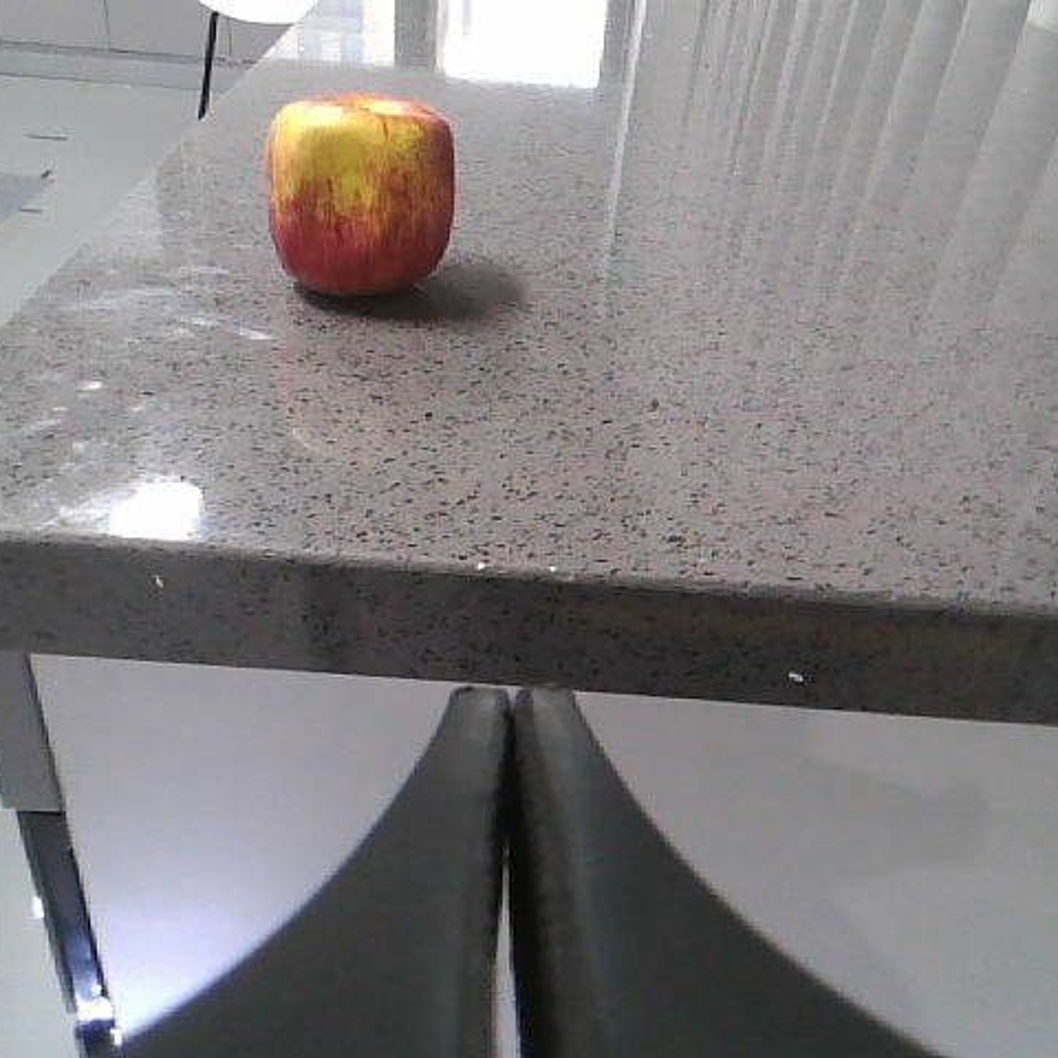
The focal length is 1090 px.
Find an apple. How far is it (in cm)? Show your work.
Pixel: (362, 170)
Endpoints: (270, 196), (452, 196)
Size in the image = 452 - 270 = 182 px
Real size ~ 6.3 cm
Distance = focal length * real size / size in the image = 1090 * 6.3 / 182 = 37.7 cm
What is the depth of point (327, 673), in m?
0.290
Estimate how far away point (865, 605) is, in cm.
27.5
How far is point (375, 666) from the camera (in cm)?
28.8
